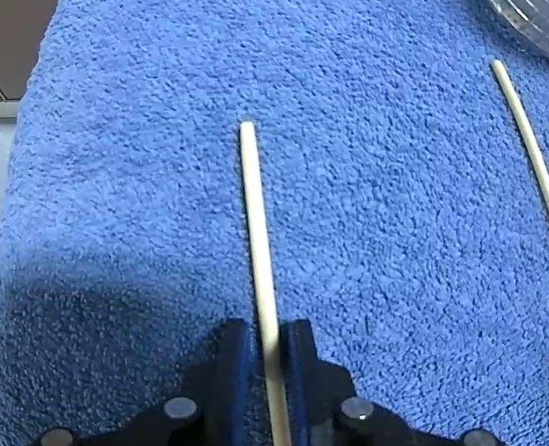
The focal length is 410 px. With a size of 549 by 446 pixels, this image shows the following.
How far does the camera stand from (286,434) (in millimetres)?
114

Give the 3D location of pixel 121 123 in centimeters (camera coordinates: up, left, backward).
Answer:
(3.4, 5.2, -12.8)

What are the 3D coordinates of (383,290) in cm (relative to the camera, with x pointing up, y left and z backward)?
(-2.3, -3.7, -13.2)

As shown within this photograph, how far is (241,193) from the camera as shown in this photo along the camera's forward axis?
13.1cm

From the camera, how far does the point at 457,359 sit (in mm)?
131

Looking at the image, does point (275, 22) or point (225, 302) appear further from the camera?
point (275, 22)

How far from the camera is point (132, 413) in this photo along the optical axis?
4.29 inches

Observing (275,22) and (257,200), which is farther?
(275,22)

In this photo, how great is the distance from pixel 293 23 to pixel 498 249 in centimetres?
12.4

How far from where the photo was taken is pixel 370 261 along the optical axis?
13.3 cm

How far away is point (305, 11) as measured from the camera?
154 millimetres

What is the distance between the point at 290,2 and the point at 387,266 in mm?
115

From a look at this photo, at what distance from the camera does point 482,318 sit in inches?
5.38

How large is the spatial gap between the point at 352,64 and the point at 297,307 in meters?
0.097

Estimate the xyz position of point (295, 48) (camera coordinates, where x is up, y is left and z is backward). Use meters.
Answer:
(0.069, -0.008, -0.148)

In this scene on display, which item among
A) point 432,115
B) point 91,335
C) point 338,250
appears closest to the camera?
point 91,335

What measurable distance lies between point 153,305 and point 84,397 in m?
0.038

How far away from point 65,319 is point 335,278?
88mm

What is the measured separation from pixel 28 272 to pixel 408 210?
0.435 ft

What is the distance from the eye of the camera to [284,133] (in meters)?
0.138

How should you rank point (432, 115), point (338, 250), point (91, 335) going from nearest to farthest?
1. point (91, 335)
2. point (338, 250)
3. point (432, 115)

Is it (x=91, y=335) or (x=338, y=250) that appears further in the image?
(x=338, y=250)

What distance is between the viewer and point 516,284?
0.144m
